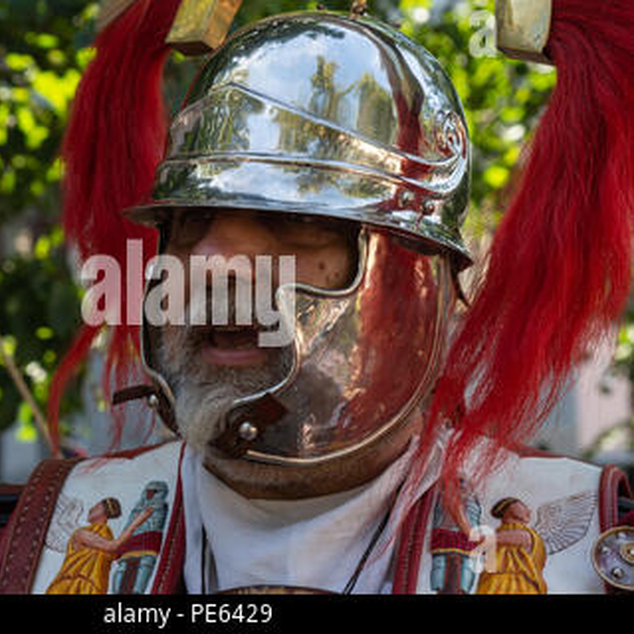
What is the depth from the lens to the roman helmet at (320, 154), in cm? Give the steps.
Edge pixels: (300, 11), (300, 464)
Actual span parallel to the image plane: about 31.6 cm
Span in the image = 464 - 11 = 453 px
Focal length: about 2770 px
Depth = focal length * actual span / span in the image = 2770 * 31.6 / 453 = 193.2 cm
